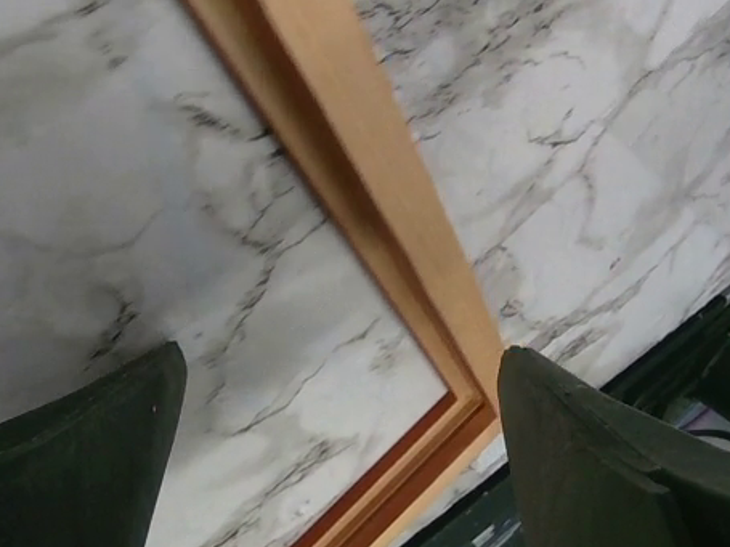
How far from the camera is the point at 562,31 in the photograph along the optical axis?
17.6 centimetres

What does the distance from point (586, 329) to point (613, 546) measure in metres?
0.231

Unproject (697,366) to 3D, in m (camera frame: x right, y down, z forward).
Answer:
(0.229, 0.064, 0.427)

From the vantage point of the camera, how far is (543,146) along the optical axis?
199 mm

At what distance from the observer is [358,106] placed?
0.399 feet

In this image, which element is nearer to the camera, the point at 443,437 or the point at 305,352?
the point at 305,352

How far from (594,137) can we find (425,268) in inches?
3.65

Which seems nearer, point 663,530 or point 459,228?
point 663,530

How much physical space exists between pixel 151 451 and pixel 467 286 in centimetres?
9.9

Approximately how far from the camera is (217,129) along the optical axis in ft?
0.418

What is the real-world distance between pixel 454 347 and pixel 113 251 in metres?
0.123

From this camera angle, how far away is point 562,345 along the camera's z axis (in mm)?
293

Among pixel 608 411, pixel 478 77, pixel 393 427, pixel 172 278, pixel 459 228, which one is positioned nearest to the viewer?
pixel 608 411

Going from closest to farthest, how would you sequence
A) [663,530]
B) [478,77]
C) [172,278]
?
1. [663,530]
2. [172,278]
3. [478,77]

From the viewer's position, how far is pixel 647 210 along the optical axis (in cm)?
27.2

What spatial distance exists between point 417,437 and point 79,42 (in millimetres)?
187

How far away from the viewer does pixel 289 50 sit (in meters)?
0.107

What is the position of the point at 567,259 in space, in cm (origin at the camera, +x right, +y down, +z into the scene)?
(8.1, -0.6, 24.9)

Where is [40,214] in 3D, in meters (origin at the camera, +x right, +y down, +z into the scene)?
(-0.059, -0.011, 0.115)

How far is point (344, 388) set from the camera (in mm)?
203

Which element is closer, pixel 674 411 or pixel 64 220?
pixel 64 220

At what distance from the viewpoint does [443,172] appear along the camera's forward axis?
0.177 metres

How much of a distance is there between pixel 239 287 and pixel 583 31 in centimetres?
12.2
